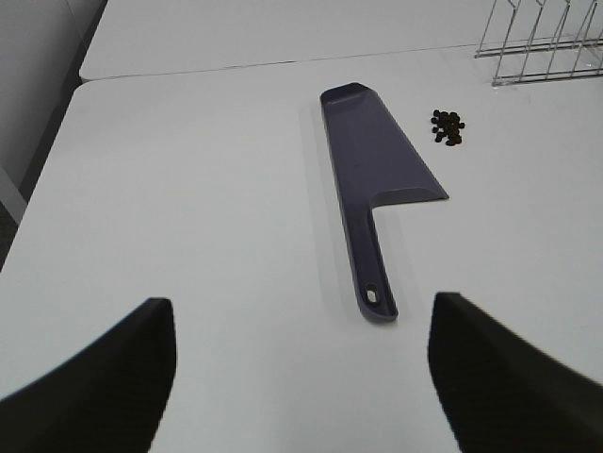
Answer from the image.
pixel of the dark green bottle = Not visible.
dustpan pixel = [372, 160]
lens-to-rack distance (inches) = 25.9
estimated 3D distance, the beans at [449, 127] to the spot at [132, 293] (inches) = 15.5
